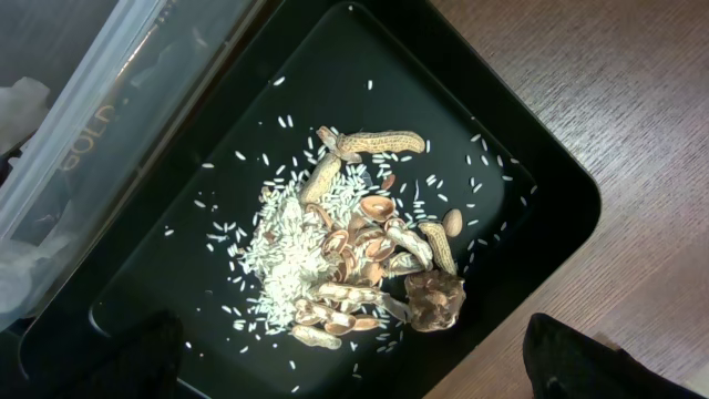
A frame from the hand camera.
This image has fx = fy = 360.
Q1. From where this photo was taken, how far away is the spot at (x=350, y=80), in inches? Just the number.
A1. 7.9

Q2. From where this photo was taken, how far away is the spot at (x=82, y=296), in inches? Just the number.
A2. 8.1

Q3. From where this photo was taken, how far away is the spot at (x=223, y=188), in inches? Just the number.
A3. 8.3

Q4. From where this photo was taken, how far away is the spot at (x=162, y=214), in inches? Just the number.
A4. 8.3

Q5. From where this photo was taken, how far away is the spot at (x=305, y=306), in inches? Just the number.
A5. 8.8

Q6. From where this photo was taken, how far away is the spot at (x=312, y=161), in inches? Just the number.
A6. 8.2

